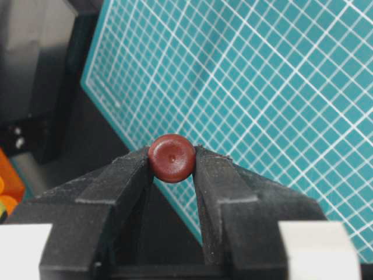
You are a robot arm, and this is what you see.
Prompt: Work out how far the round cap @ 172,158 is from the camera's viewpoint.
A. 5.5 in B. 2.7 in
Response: A. 5.5 in

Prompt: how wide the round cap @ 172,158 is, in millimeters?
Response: 18 mm

